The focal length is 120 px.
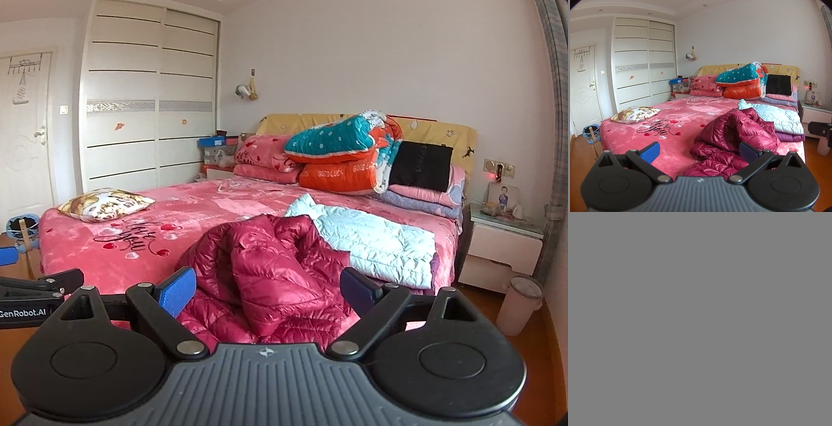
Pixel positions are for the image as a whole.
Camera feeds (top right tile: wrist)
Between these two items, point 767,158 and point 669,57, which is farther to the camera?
point 669,57

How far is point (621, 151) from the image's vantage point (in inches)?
20.89

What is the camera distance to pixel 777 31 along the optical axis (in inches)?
50.48

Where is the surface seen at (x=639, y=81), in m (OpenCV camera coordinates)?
(-1.296, -0.703, 2.313)

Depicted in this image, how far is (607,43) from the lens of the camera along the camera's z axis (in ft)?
5.703

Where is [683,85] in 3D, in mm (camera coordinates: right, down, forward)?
(-373, -633, 2648)

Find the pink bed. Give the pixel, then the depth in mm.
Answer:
(671, 123), 896 mm

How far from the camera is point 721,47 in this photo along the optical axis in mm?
2045

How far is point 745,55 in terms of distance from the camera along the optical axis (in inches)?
70.55

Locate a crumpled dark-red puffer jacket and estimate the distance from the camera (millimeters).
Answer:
[732, 135], 464 millimeters

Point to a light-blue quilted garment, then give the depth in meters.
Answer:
(778,117), 0.577 meters

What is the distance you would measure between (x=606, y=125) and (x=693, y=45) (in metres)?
2.393

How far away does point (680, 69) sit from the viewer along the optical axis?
289.9 cm

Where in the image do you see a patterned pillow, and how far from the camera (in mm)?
(635, 114), 911 mm

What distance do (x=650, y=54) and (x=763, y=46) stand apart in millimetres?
2329

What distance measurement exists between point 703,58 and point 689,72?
515mm

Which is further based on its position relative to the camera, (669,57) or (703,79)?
(669,57)

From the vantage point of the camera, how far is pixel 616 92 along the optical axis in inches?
77.53

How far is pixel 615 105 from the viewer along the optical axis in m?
2.024

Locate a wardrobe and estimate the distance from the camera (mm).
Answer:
(643, 64), 2313 mm

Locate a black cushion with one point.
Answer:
(778, 85)

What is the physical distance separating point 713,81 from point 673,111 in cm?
87.7
